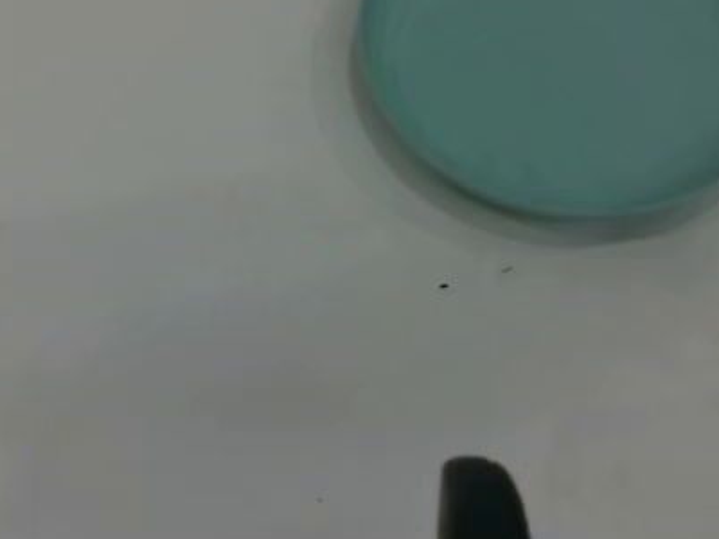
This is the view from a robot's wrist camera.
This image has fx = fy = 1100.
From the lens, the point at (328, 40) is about 53 cm away.
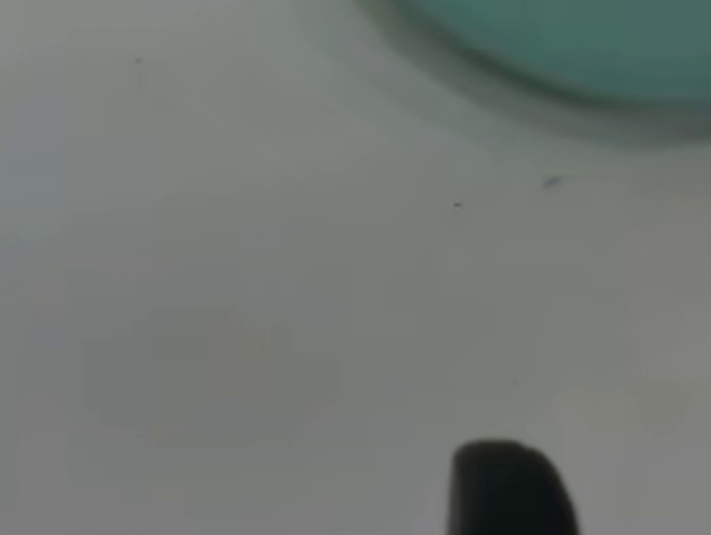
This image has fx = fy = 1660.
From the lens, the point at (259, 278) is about 46 cm away.
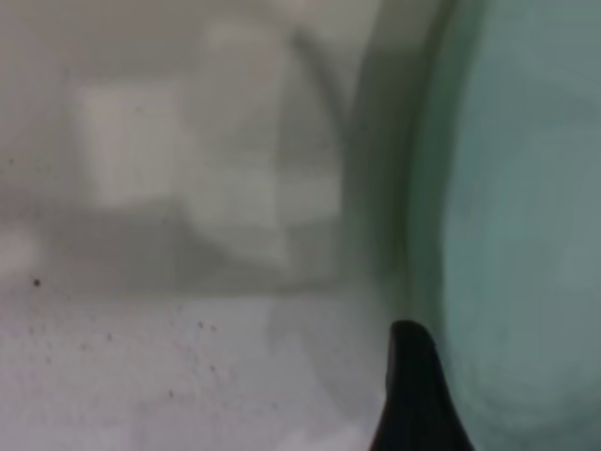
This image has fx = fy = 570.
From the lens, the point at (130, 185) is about 11 cm away.
